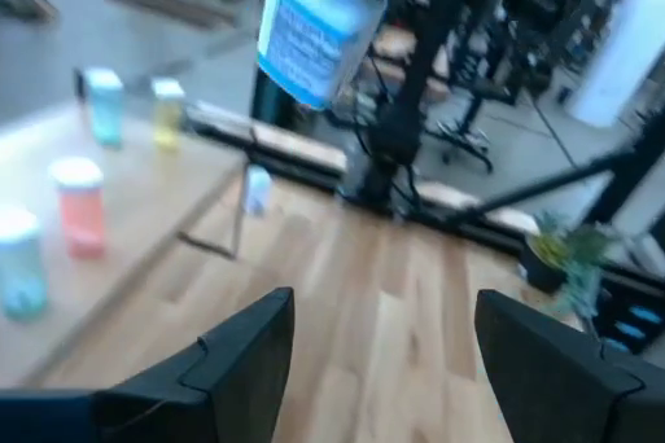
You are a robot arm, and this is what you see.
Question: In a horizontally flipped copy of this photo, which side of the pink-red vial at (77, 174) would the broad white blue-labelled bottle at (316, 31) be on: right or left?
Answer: left

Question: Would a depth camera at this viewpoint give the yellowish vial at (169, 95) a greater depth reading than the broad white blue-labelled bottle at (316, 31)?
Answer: yes

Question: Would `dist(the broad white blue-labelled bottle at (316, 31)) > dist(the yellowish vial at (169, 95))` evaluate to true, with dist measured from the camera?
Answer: no

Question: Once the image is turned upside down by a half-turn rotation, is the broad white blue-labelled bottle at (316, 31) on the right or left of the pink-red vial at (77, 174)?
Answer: left

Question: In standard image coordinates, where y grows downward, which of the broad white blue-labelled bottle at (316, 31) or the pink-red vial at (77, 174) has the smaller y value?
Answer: the broad white blue-labelled bottle

